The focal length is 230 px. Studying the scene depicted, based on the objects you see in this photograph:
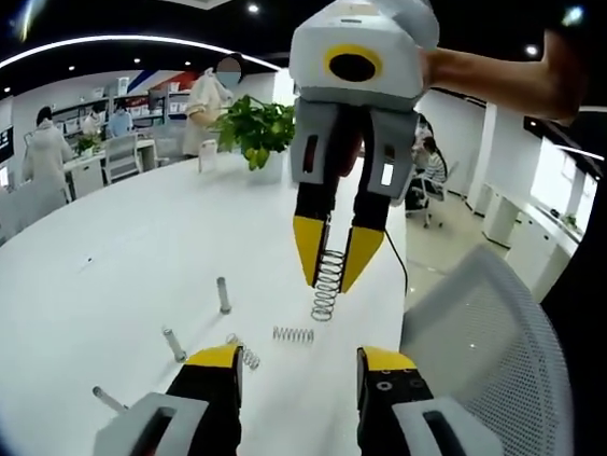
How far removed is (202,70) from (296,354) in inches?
269.91

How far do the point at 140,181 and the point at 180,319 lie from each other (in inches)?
33.74

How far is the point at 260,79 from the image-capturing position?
17.596 feet

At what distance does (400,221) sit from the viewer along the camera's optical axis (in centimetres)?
65.7

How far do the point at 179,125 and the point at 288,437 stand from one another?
2.928 metres

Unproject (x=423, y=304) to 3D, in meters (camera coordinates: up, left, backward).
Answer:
(-0.113, -0.182, -0.296)

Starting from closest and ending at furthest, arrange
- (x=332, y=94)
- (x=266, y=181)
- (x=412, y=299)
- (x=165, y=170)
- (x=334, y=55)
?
(x=334, y=55), (x=332, y=94), (x=266, y=181), (x=165, y=170), (x=412, y=299)

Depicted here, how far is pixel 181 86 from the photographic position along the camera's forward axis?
450.4 centimetres

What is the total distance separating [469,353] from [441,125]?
18.789 feet

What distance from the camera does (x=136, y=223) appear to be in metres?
0.483

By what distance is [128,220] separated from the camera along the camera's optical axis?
0.494m

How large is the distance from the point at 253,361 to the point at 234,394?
183 mm

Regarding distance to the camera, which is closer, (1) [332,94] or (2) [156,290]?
(1) [332,94]

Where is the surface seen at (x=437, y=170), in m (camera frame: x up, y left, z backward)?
(0.745, -1.672, -2.442)

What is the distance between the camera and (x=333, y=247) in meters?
0.477

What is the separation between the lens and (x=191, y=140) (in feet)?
4.599

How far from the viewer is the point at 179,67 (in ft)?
13.769

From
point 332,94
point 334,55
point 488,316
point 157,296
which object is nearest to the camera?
point 334,55

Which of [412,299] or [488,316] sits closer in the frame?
[488,316]

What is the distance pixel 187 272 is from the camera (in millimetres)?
352

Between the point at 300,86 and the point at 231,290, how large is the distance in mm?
299

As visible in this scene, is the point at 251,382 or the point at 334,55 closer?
the point at 334,55

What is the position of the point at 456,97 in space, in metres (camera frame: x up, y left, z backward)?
(3.200, -3.618, -3.853)
